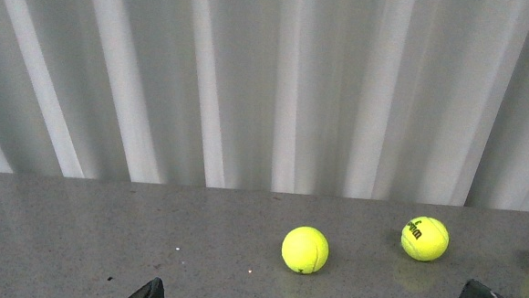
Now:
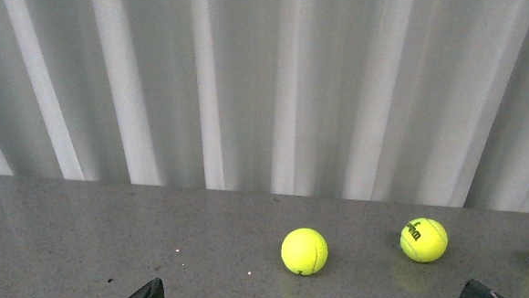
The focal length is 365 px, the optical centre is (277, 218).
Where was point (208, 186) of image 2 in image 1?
[208, 185]
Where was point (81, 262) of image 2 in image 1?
[81, 261]
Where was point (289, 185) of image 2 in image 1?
[290, 183]
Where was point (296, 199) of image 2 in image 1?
[297, 198]
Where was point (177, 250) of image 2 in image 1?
[177, 249]
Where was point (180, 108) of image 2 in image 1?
[180, 106]
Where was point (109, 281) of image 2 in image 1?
[109, 279]
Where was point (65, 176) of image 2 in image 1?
[64, 174]
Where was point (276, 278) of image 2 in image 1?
[277, 276]
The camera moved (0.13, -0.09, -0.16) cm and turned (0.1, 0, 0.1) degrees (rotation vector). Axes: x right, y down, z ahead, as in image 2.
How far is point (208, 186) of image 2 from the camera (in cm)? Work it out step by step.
Match in image 1: (208, 185)
Lens distortion: small
With the camera's turn undone = (208, 185) rotated by (-0.1, 0, -0.1) degrees = (208, 186)
Parallax in x = 208 − 208 = 0 px, too small to triangulate
Depth ≈ 76.0 cm
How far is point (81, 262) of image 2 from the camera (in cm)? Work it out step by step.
Match in image 1: (81, 261)
Lens distortion: small
With the camera's turn undone = (81, 261) rotated by (-0.1, 0, -0.1) degrees = (81, 262)
Parallax in x = 81 − 81 = 0 px, too small to triangulate
Depth ≈ 52.9 cm
